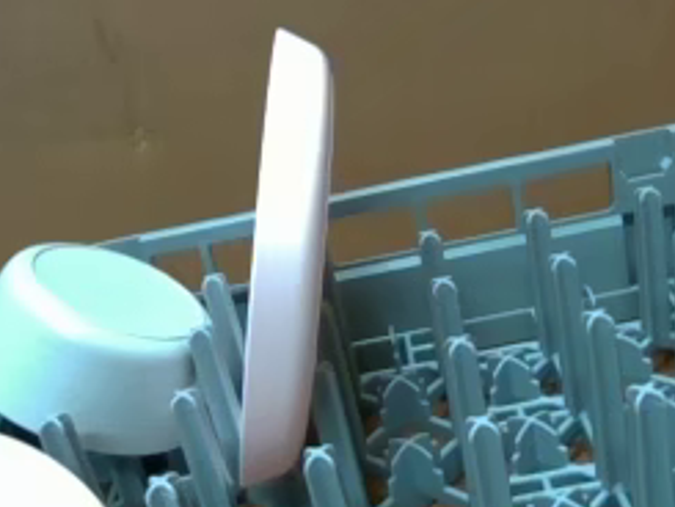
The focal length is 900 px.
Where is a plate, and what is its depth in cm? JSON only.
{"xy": [287, 254], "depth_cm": 29.2}
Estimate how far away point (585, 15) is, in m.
0.555
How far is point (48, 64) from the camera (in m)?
0.580
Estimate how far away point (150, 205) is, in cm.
62.1
